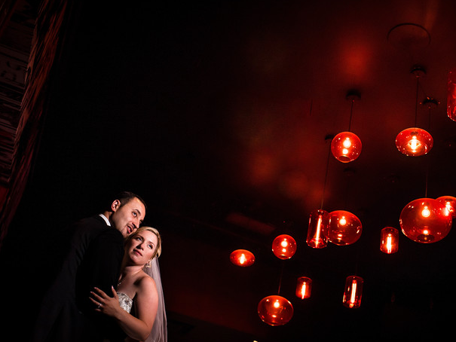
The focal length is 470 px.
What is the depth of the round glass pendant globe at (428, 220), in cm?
261.9
